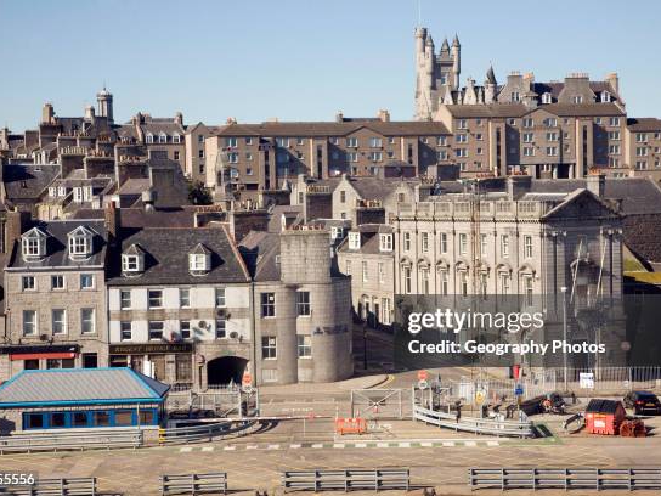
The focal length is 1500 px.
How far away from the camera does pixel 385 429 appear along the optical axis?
69.4 metres

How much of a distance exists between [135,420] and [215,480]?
11162mm

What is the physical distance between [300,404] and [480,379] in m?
9.95

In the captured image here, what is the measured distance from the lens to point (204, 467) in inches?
2436

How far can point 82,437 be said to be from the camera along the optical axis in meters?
67.2

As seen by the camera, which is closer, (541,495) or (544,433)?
(541,495)

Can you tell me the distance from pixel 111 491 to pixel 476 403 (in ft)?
73.2

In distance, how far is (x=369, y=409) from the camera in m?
73.1

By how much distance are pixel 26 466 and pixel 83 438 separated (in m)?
4.42

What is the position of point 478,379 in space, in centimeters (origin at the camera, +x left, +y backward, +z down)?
(-776, -7883, 693)

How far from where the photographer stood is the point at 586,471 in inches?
2261

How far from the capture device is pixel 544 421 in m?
70.6

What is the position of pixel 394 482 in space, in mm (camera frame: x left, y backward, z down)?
(-2437, -57256, 8936)

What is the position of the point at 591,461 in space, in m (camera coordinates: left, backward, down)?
(-10.78, -62.00, 8.82)

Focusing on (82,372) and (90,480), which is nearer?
(90,480)

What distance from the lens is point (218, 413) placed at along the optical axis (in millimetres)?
71925

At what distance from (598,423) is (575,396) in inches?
313

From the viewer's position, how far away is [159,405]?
2689 inches

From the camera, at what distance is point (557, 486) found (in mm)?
57334

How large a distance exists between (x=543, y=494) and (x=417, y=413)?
50.3 ft

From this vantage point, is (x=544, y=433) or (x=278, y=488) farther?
(x=544, y=433)
